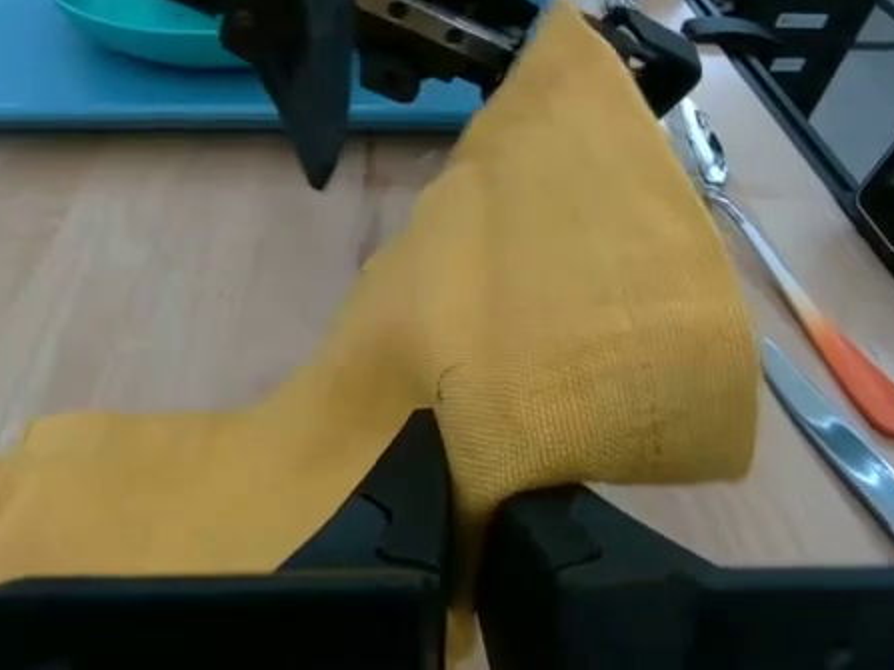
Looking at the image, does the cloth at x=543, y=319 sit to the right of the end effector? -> Yes.
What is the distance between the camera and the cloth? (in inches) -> Around 3.7 inches.
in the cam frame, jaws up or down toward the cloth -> Up.
